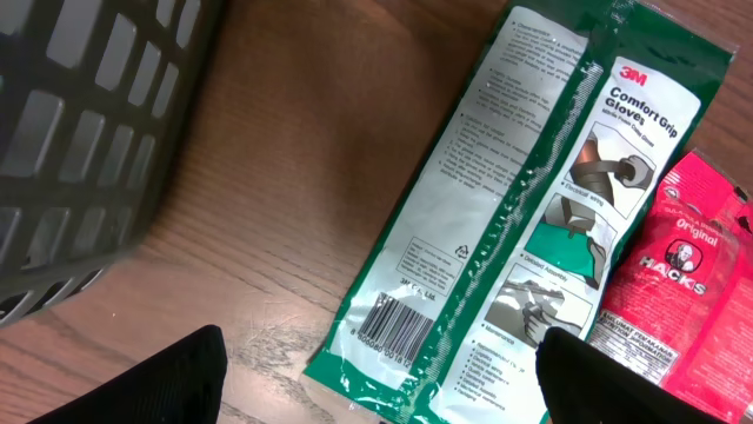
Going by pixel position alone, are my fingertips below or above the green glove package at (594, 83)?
below
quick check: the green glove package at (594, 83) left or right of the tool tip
right
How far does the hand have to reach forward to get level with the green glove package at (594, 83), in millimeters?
164 mm
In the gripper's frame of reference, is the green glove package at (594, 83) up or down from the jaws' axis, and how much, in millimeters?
up by 44 mm
